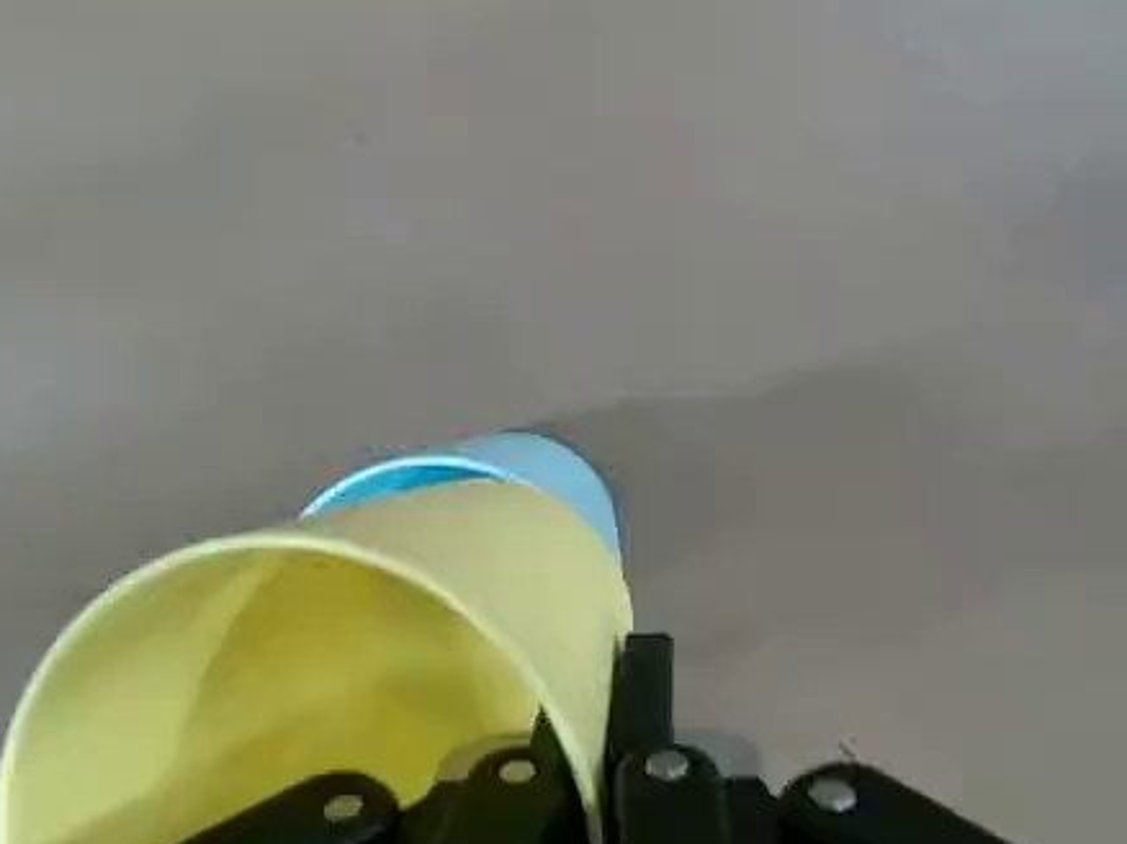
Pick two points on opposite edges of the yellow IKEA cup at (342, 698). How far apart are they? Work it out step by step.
Actual size ≈ 7.4 cm
Edges: (16, 710), (607, 689)
Apparent size = √((607 − 16)² + (710 − 689)²) = 591 px
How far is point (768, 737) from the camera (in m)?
0.290
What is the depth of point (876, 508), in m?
0.284
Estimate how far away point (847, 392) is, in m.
0.282
